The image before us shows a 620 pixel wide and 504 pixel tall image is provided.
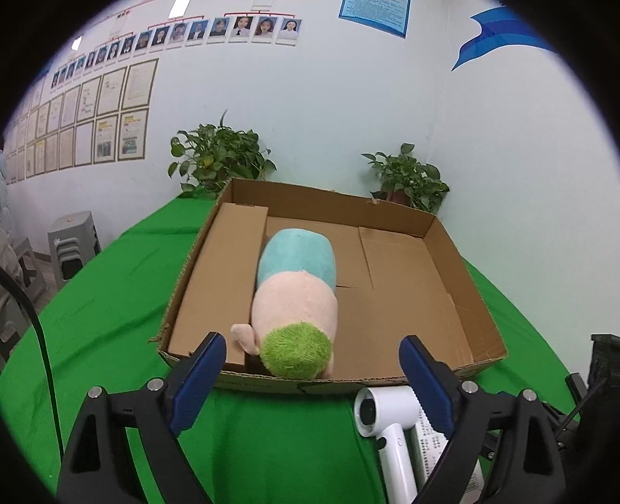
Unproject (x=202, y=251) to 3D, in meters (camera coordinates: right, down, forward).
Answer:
(-0.145, -0.021, 0.295)

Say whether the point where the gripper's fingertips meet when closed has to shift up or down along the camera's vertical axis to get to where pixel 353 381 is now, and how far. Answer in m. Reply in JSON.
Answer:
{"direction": "down", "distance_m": 0.079}

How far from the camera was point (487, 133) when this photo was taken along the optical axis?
2.239 feet

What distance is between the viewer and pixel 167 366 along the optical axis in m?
0.240

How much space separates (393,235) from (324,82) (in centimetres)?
105.3

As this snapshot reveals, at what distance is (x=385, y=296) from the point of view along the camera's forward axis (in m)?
0.385

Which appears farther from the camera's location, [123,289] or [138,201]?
[138,201]

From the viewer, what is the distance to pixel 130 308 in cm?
29.3

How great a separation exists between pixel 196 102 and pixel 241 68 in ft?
1.060

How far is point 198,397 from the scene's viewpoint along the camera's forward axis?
7.5 cm

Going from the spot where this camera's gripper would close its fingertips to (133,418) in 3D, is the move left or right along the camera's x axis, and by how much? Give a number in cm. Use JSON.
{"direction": "left", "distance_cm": 6.2}

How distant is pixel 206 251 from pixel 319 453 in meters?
0.281

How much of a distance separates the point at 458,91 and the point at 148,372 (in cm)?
156.6

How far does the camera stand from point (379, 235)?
50.2cm

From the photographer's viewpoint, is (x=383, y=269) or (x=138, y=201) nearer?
(x=383, y=269)

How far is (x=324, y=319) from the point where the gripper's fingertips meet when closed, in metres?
0.092

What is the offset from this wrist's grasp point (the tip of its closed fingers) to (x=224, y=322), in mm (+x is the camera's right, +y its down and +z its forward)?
(-91, 23, 105)

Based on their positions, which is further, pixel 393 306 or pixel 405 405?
pixel 393 306

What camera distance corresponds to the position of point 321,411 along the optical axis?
236mm

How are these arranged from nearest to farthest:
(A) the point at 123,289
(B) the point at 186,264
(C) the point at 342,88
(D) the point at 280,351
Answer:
(D) the point at 280,351, (B) the point at 186,264, (A) the point at 123,289, (C) the point at 342,88

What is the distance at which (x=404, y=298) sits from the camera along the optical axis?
38.8cm

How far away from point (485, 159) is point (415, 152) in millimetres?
531

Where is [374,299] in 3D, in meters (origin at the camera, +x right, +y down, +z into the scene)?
(0.103, 0.052, 0.374)

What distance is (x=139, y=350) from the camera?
243 millimetres

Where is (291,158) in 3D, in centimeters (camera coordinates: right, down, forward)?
(-10.7, -60.0, 121.3)

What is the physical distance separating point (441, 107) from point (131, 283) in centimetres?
157.9

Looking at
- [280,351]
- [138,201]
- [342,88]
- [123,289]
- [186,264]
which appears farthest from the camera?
[138,201]
